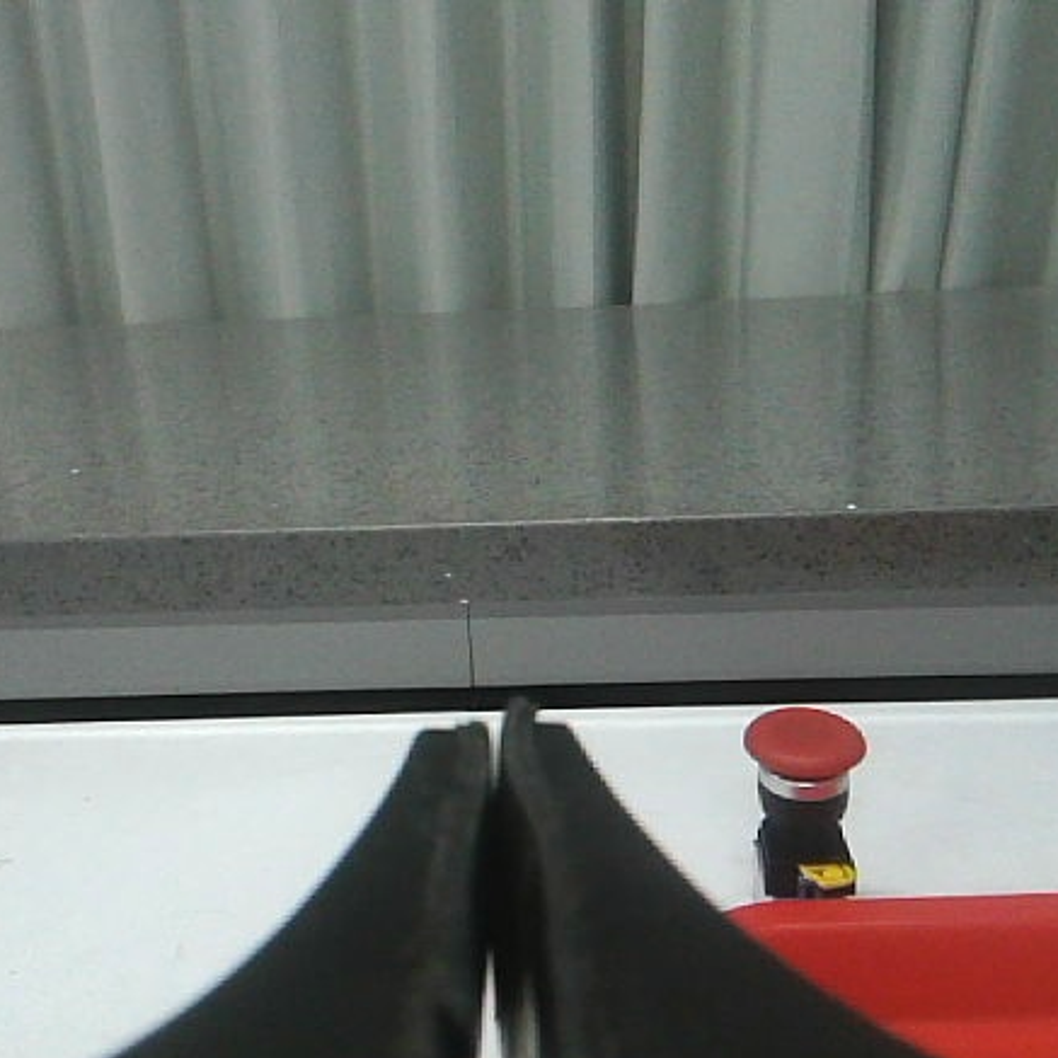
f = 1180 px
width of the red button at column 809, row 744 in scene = 4 centimeters
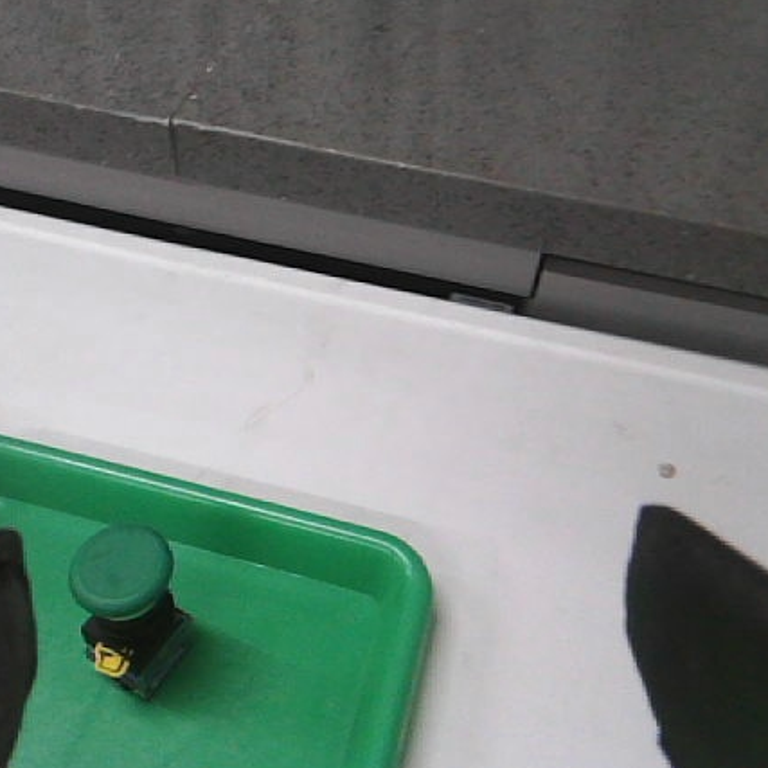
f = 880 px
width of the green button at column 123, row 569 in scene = 4 centimeters
